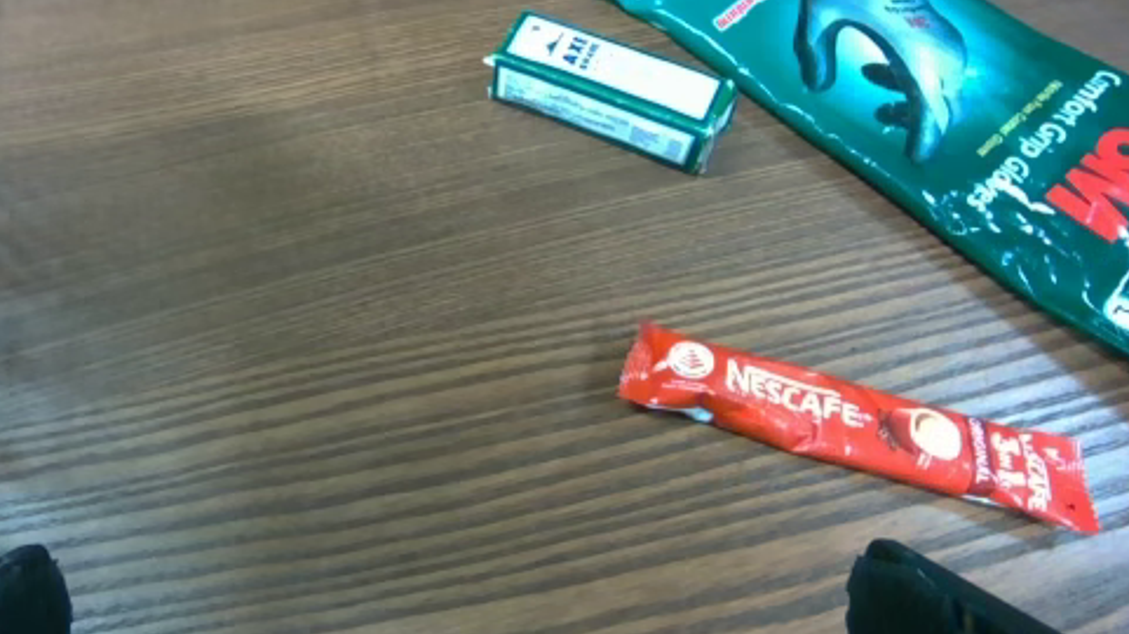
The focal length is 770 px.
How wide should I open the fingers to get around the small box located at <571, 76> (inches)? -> about 1.4 in
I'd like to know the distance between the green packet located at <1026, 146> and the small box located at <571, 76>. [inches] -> about 7.3 in
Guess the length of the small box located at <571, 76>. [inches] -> about 3.6 in
